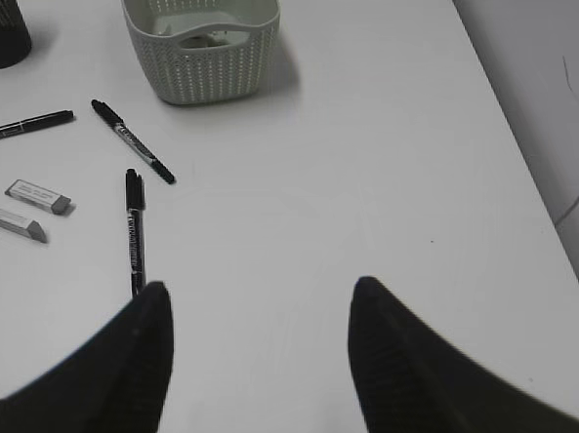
The separation between the fingertips and the eraser located at (x=24, y=226) measures 33.9 centimetres.
The in-plane displacement between the gripper axis and the basket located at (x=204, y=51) amounts to 4.8 centimetres to the left and 2.7 centimetres up.
The basket sits 45.1 centimetres from the camera.
